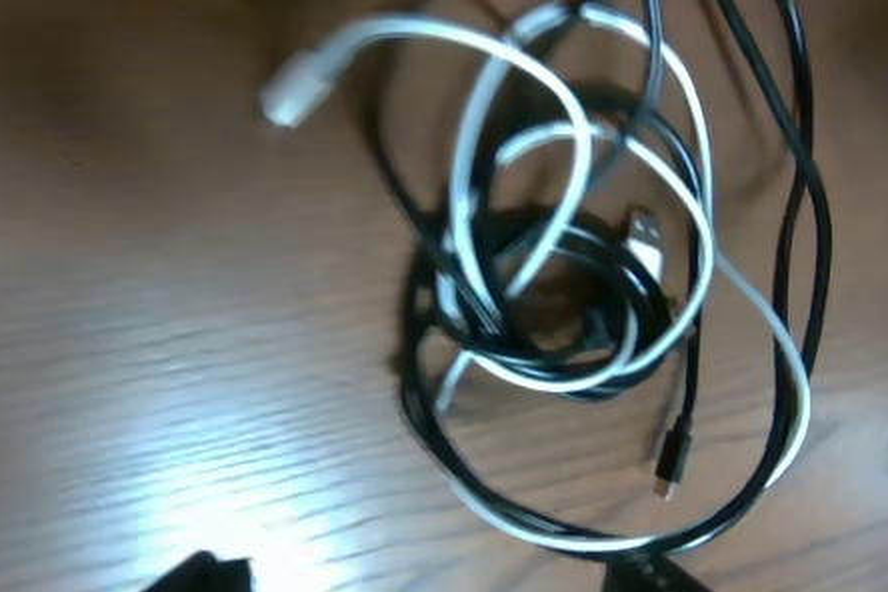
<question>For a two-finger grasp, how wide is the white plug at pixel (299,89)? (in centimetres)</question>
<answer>1.3 centimetres</answer>
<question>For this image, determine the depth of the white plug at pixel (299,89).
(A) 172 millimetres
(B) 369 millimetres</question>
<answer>A</answer>
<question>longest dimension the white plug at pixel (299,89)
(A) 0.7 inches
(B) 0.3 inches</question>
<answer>A</answer>
